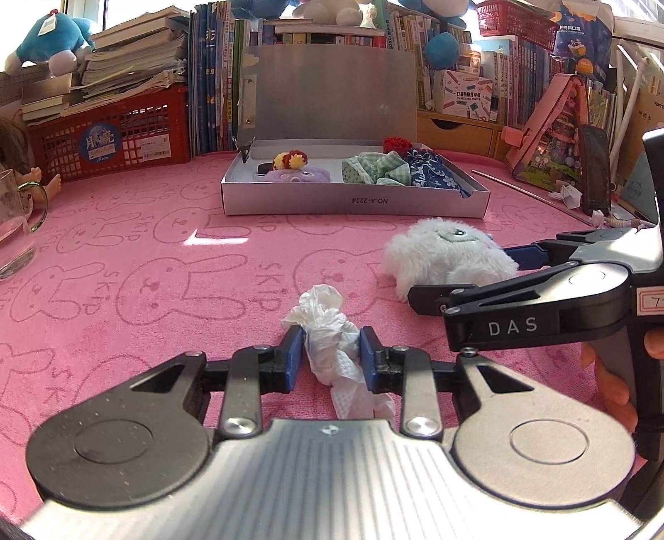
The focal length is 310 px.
How distant is the point at 570,232 from the point at 357,177?
[a] 113.8cm
[b] 67.6cm
[c] 23.8cm
[d] 40.1cm
c
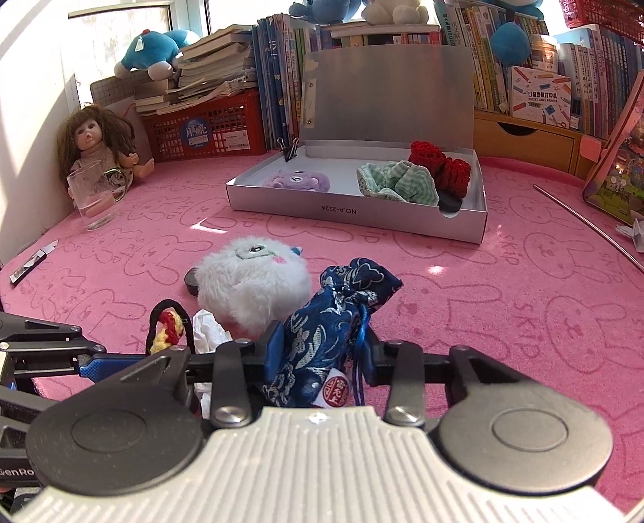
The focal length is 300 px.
How distant is the point at 493,177 from the point at 548,152?
[a] 14.1cm
[b] 29.8cm
a
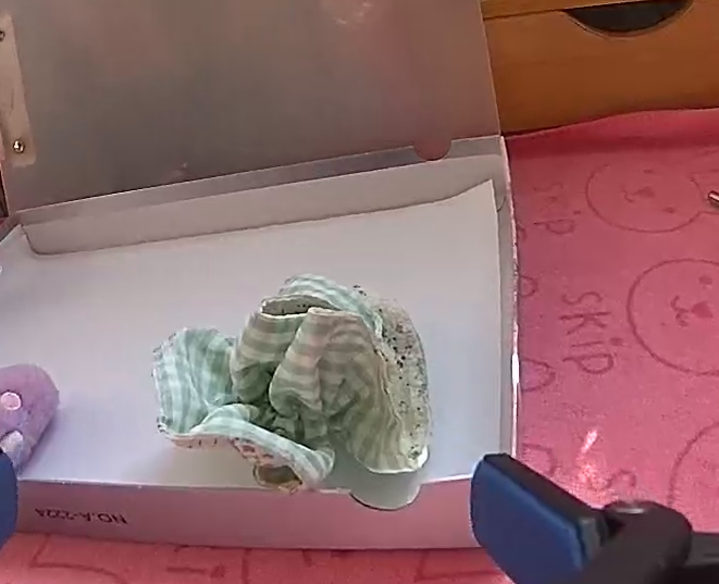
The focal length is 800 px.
How distant is the point at 617,271 from the point at 197,137?
[a] 25.0cm
[b] 15.2cm
[c] 41.3cm
[d] 9.2cm
a
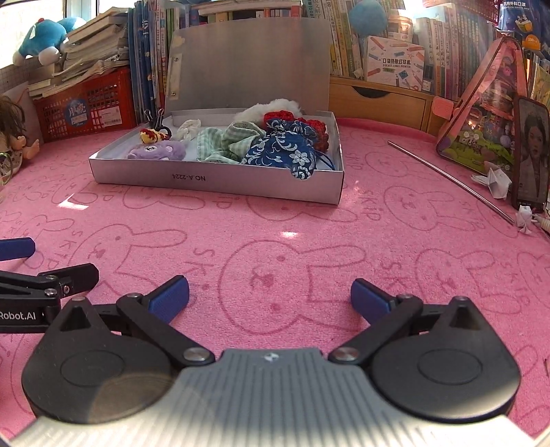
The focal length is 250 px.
How distant is the point at 171,225 from the point at 327,182?
[a] 30.0cm
[b] 20.6cm
[c] 9.7cm
[d] 14.1cm
d
